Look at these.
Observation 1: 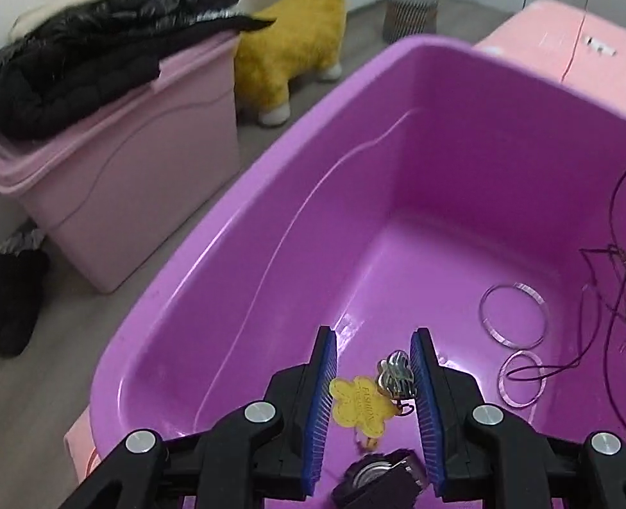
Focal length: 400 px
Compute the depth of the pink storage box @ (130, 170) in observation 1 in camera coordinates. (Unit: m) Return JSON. {"estimate_m": 0.811}
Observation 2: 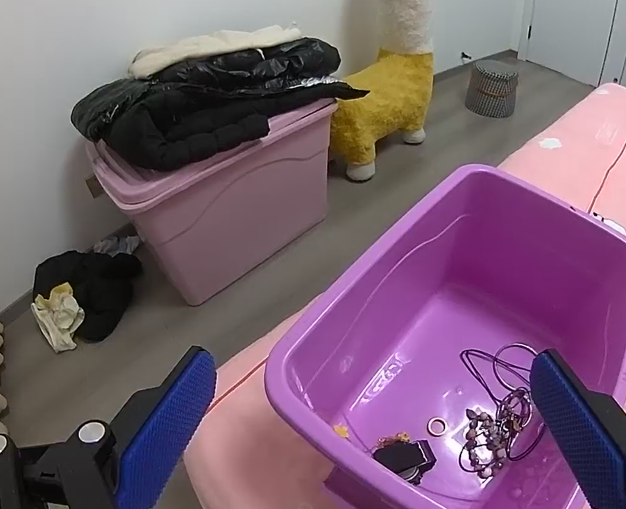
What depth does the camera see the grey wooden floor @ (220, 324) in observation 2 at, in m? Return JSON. {"estimate_m": 1.118}
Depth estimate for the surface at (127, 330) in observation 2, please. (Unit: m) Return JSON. {"estimate_m": 1.125}
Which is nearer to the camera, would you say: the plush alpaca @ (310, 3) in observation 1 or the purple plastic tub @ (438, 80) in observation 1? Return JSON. {"estimate": "purple plastic tub"}
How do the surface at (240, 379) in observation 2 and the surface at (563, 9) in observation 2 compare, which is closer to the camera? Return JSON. {"estimate": "surface at (240, 379) in observation 2"}
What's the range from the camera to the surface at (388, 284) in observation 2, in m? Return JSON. {"estimate_m": 0.381}
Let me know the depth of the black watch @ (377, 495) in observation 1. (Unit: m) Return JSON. {"estimate_m": 0.168}
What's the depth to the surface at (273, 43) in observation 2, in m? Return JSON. {"estimate_m": 1.014}
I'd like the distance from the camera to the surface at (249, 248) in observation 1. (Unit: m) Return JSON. {"estimate_m": 0.180}
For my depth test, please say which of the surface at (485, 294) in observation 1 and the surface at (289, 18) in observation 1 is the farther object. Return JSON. {"estimate": "surface at (289, 18) in observation 1"}
